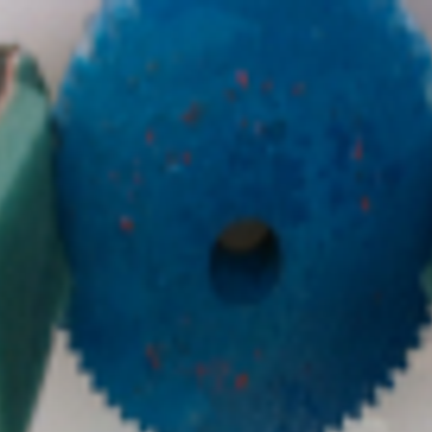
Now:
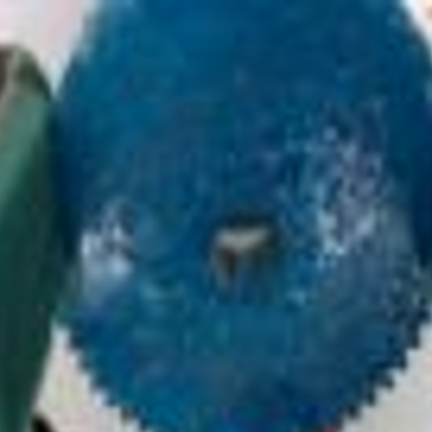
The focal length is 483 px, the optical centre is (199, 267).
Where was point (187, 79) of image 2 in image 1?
moved
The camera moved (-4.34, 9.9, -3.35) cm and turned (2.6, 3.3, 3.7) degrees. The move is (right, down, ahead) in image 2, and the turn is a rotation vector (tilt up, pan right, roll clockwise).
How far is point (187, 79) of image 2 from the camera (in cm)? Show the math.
In image 1: it moved, so can't triangulate
Depth ≈ 9.7 cm
